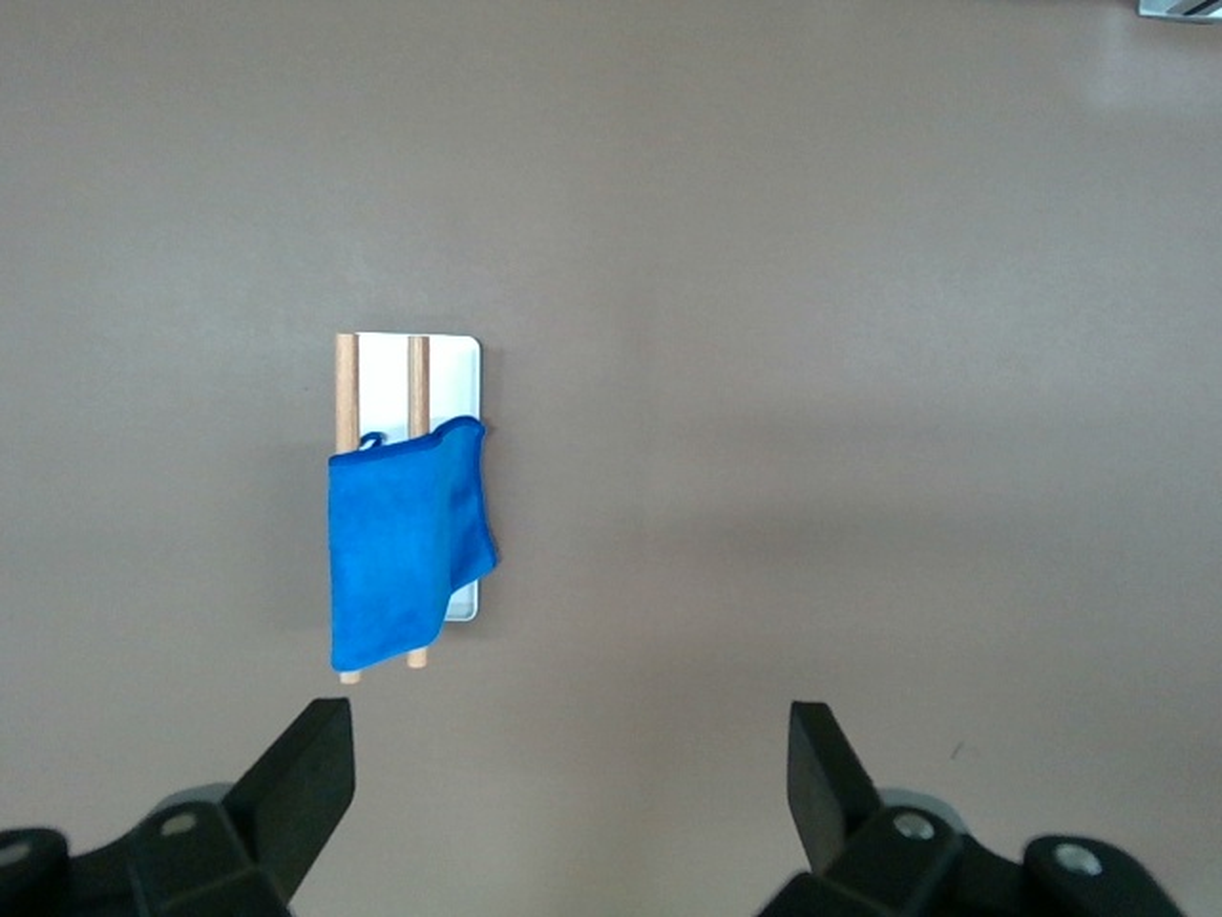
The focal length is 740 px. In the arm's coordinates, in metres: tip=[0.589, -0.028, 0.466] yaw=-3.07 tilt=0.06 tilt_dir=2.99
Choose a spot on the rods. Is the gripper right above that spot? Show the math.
Rods: at (346, 373)
Going straight down, the gripper lands at: (573, 484)
Offset right in the picture ≈ -0.147 m
Offset up in the picture ≈ 0.095 m
Picture right, in the arm's axes = (cos(yaw), sin(yaw)) = (cos(-3.07), sin(-3.07)) = (-0.997, -0.072)
Picture up, in the arm's axes = (-sin(yaw), cos(yaw)) = (0.072, -0.997)
Move = offset right × picture right + offset up × picture up = -0.147 × (-0.997, -0.072) + 0.095 × (0.072, -0.997) = (0.153, -0.084) m
Target = tip + move = (0.589, -0.028) + (0.153, -0.084) = (0.742, -0.112) m
Length of the move = √(0.153² + (-0.084)²) = 0.175 m
Lined up (within 0.02 m)? 0.175 ≥ 0.02, so no
